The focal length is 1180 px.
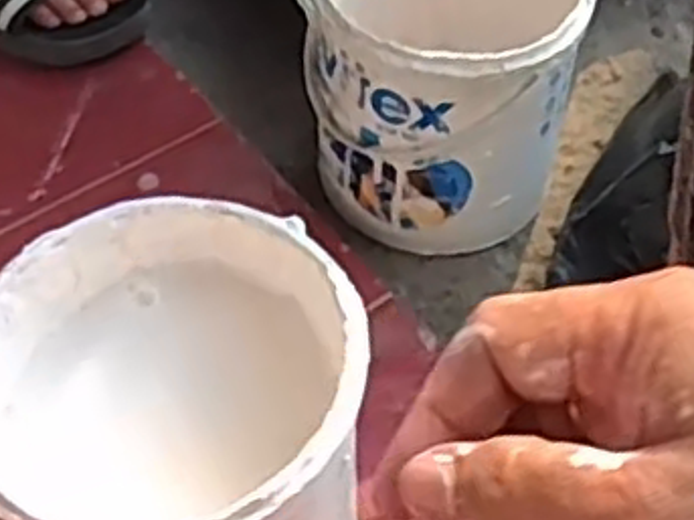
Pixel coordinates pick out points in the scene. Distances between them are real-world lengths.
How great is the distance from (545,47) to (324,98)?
0.16 metres

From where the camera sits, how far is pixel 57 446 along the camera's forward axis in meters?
0.59

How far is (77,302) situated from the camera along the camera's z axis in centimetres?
59.1

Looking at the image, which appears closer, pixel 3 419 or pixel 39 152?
pixel 3 419

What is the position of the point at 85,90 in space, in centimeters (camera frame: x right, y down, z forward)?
(-19.0, -12.5, 86.8)

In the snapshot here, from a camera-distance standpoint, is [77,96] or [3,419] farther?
[77,96]

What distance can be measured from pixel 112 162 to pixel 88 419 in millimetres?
283

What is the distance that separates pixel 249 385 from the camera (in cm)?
60.3

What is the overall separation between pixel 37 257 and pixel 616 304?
1.248 feet

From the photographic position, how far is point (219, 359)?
605 millimetres

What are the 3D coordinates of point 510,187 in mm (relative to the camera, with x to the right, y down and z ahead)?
(112, -50, 797)

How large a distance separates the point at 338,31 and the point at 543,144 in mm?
165

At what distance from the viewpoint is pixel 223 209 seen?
0.58 meters

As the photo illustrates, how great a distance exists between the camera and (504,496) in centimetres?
23.8

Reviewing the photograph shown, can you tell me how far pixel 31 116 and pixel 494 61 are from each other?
1.157 feet

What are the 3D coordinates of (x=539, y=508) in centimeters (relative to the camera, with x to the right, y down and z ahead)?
(3.8, 4.8, 23.3)

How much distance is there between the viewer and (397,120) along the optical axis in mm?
738

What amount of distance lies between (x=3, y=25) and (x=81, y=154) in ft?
0.42

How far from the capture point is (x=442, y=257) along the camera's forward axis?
2.716ft

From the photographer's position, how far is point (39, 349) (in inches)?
23.45
